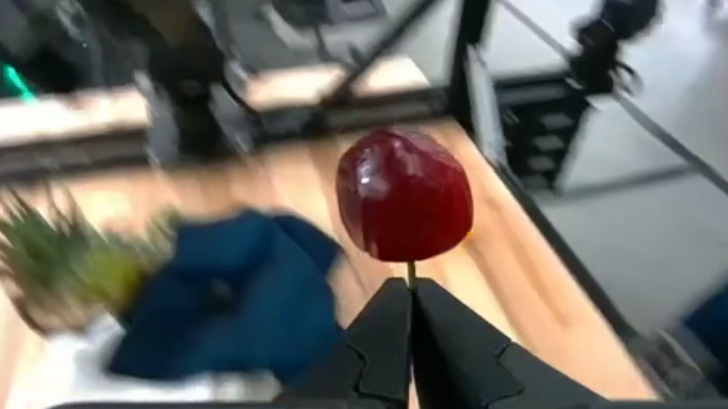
How far away does the point at (x=707, y=182) sit from the point where this was shot in mm? Leave out the unit.
2018
How far away does the point at (x=673, y=385) sit from the point where this was shot in mm? Leave out the unit.
412
How far away does the point at (x=557, y=103) sit from the point where this was shot in mm? Leave out the unit.
766
